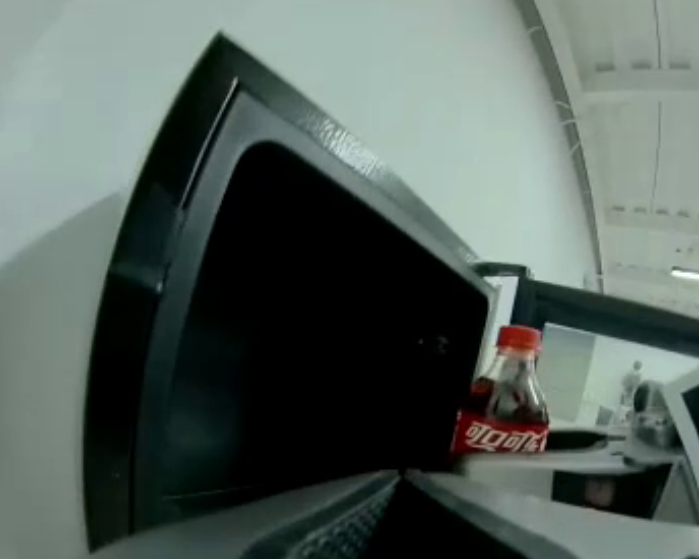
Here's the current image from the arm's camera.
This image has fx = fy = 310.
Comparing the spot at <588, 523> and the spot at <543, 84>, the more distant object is the spot at <543, 84>.
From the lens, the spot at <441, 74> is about 0.82 m away.
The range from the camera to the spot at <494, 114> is 1.08 m.
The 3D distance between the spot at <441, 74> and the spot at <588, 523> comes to 1.05 m.
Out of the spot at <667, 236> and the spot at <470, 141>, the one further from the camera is the spot at <667, 236>.
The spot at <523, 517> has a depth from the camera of 0.06 m.
